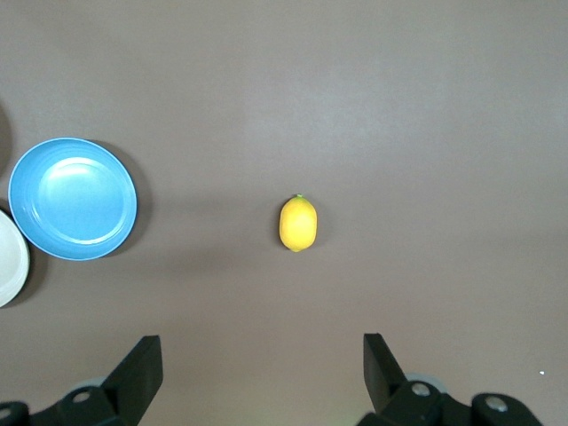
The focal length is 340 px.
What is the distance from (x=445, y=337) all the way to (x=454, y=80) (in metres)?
0.462

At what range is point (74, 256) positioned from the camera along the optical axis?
1.833 feet

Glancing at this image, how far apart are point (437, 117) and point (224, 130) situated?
1.163 feet

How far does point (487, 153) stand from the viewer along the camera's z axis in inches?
23.02

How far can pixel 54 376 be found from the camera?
0.627 metres

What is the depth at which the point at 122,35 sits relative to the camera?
20.87 inches

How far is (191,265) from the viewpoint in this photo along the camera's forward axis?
0.600 meters

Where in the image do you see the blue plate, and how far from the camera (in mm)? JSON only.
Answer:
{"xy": [73, 209], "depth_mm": 559}

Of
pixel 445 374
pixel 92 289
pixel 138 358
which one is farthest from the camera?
pixel 445 374

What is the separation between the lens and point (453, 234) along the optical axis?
0.608 m

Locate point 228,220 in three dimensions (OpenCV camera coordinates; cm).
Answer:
(-9.9, 1.1, 58.9)

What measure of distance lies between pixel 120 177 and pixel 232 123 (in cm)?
20.1

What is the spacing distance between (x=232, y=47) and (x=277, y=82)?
8.8cm

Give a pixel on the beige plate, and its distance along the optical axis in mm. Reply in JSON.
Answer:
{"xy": [8, 262], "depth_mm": 555}

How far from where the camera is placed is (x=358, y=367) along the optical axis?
2.125 feet

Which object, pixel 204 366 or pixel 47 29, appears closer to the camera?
pixel 47 29

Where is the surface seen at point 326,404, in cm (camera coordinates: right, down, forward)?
(7.7, 36.7, 66.0)

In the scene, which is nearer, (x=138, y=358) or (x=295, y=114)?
(x=138, y=358)

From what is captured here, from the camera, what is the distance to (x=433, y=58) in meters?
0.553
